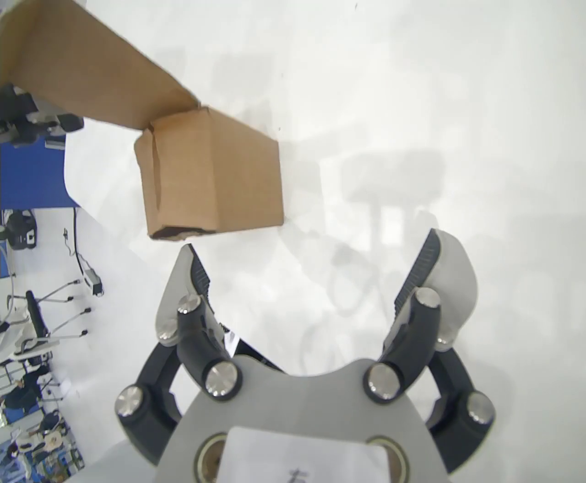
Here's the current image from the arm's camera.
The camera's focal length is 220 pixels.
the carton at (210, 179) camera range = 13.6 cm
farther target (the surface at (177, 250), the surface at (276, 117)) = the surface at (177, 250)
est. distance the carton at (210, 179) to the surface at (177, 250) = 18.5 cm
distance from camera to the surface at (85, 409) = 282.9 cm
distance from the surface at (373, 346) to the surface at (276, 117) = 21.7 cm
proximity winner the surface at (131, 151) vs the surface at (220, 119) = the surface at (220, 119)
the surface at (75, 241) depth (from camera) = 229.4 cm
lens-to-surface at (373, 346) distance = 18.0 cm
